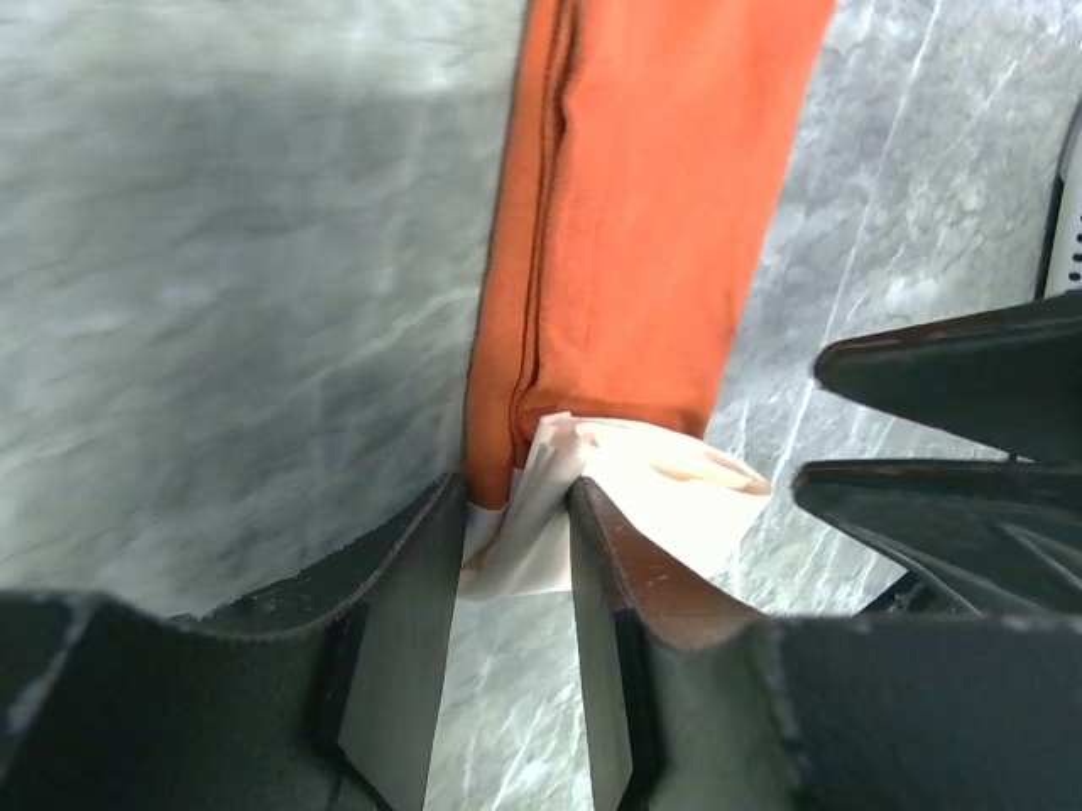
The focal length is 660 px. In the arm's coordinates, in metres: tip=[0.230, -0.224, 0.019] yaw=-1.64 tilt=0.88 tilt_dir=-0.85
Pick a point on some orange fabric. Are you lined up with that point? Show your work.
Orange fabric: at (651, 134)
Where the gripper would land, going straight down: (512, 488)
Gap right in the picture ≈ 0.041 m
Gap up in the picture ≈ 0.077 m
Picture right, in the arm's axes = (cos(yaw), sin(yaw)) = (cos(-1.64), sin(-1.64)) = (-0.069, -0.998)
Picture up, in the arm's axes = (-sin(yaw), cos(yaw)) = (0.998, -0.069)
Move = gap right × picture right + gap up × picture up = 0.041 × (-0.069, -0.998) + 0.077 × (0.998, -0.069) = (0.074, -0.046) m
Goal = tip + move = (0.230, -0.224) + (0.074, -0.046) = (0.304, -0.270) m
Length of the move = √(0.074² + (-0.046)²) = 0.087 m
Lined up (within 0.02 m)? 0.087 ≥ 0.02, so no
